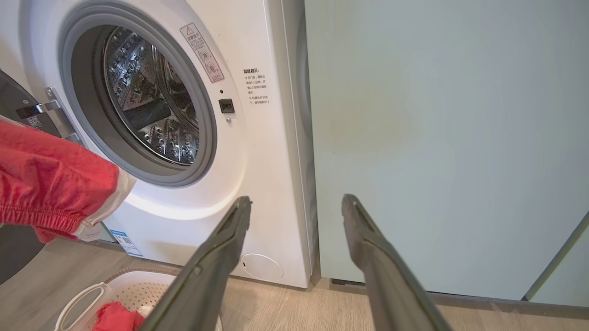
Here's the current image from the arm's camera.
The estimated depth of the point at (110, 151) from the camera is 19.0 inches.
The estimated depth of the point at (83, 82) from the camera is 16.7 inches.
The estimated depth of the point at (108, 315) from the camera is 17.6 inches.
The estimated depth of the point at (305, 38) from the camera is 10.9 inches.
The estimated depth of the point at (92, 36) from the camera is 14.6 inches.
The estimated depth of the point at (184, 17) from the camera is 11.6 inches.
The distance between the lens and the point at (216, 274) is 2.6 inches.
